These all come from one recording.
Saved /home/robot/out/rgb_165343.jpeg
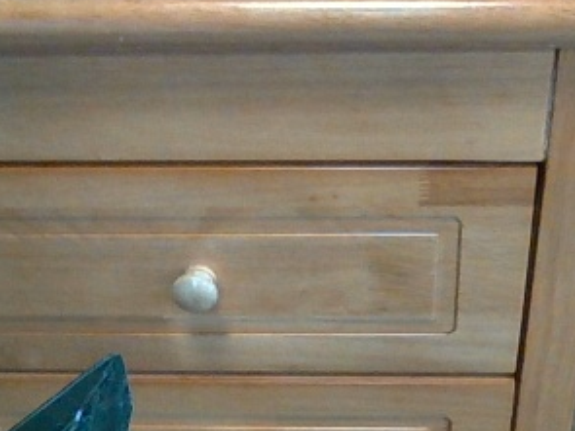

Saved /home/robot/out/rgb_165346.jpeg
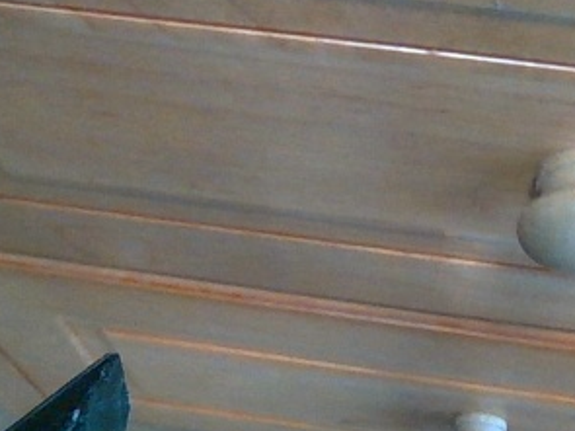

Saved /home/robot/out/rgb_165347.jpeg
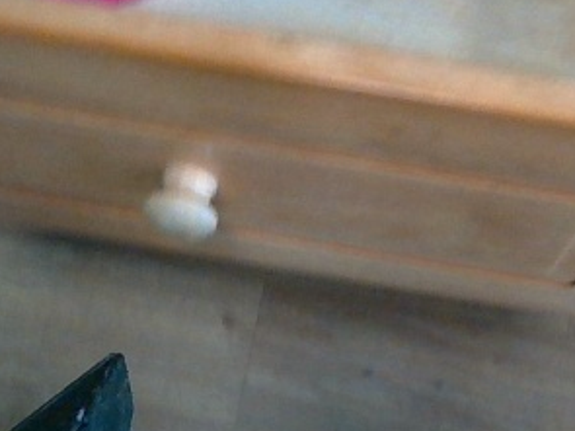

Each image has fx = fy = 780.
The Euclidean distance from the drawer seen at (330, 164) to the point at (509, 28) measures 0.153 m.
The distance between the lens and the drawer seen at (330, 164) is 0.243 m.
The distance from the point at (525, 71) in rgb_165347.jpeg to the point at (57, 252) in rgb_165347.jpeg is 0.416 m.
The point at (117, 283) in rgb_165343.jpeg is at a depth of 0.457 m.
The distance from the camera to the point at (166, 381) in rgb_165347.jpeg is 0.581 m.
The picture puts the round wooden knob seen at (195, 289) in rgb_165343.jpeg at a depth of 0.432 m.
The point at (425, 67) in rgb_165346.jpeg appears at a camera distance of 0.139 m.
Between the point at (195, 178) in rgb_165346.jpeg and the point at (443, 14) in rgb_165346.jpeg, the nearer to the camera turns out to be the point at (443, 14) in rgb_165346.jpeg.
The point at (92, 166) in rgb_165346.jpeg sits 0.190 m from the camera.
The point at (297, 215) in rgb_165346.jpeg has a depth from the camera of 0.189 m.
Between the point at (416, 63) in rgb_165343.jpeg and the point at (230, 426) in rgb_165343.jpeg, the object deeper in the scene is the point at (230, 426) in rgb_165343.jpeg.
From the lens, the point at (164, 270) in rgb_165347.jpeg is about 0.619 m away.
